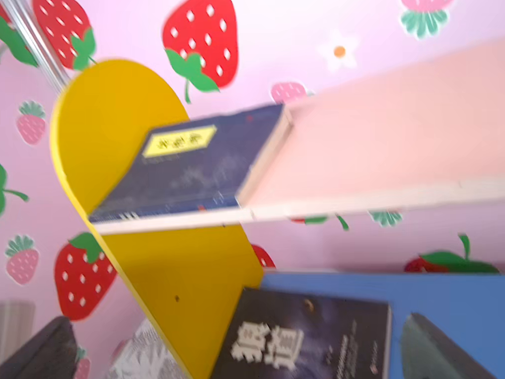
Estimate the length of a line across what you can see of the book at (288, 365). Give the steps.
Physical span: about 20.9 cm
Edge pixels: (217, 358), (387, 377)
Span in pixels = sqrt((387 - 217)^2 + (377 - 358)^2) = 171 px
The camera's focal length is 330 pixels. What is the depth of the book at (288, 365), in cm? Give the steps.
Depth = focal length * physical span / span in pixels = 330 * 20.9 / 171 = 40.3 cm
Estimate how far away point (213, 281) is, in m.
0.466
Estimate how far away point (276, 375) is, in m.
0.393
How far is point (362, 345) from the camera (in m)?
0.379
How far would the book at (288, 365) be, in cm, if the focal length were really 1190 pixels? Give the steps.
Depth = focal length * physical span / span in pixels = 1190 * 20.9 / 171 = 145.4 cm
